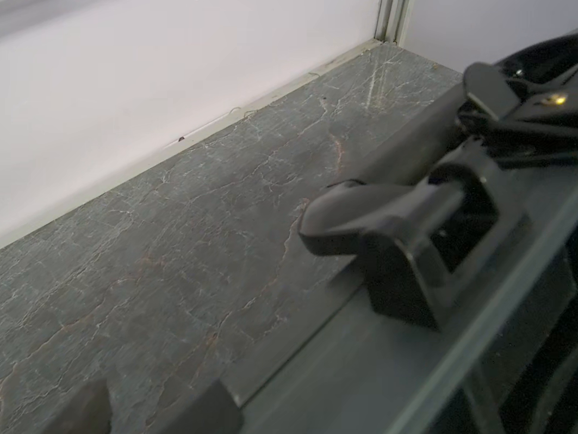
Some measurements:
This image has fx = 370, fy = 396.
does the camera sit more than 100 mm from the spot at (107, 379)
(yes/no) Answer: Yes
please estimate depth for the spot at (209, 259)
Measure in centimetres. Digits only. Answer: 34
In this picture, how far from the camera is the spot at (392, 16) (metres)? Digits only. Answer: 0.60
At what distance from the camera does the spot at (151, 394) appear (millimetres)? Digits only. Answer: 266
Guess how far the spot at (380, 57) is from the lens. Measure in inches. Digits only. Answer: 22
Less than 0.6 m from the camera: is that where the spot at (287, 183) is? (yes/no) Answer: Yes
